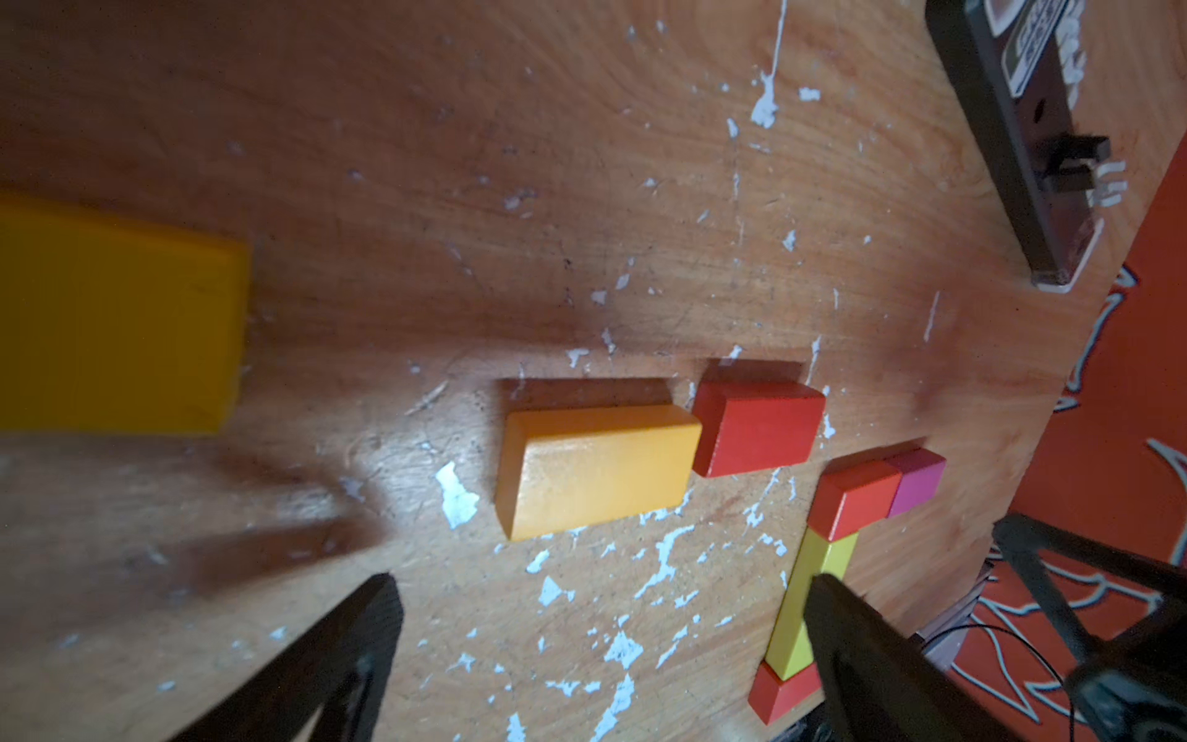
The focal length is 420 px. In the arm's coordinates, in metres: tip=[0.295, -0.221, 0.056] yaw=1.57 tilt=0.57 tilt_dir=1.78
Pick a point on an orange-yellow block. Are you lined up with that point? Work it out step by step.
Orange-yellow block: at (596, 472)
Where the gripper would land: (557, 532)
Offset right in the image: about 0.012 m
Offset up in the image: about 0.013 m
Image right, in the arm's axes = (cos(yaw), sin(yaw)) = (cos(1.57), sin(1.57)) = (0.001, 1.000)
Image up, in the arm's axes = (-sin(yaw), cos(yaw)) = (-1.000, 0.001)
Move = offset right * image right + offset up * image up = 0.012 * (0.001, 1.000) + 0.013 * (-1.000, 0.001) = (-0.013, 0.012) m
New position = tip + move = (0.295, -0.221) + (-0.013, 0.012) = (0.282, -0.209) m
Distance to move = sqrt((-0.013)^2 + 0.012^2) = 0.018 m
Lined up (within 0.02 m)? 0.018 < 0.02, so yes
